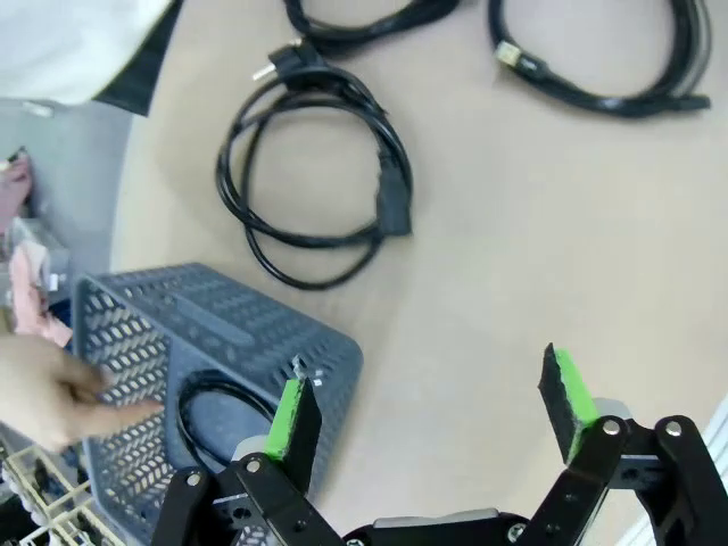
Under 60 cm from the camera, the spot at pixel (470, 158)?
yes
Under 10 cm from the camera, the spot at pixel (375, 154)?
no
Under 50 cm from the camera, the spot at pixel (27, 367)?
yes
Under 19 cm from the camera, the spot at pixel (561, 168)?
no
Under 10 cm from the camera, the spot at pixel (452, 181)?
no
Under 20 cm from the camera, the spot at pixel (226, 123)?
no
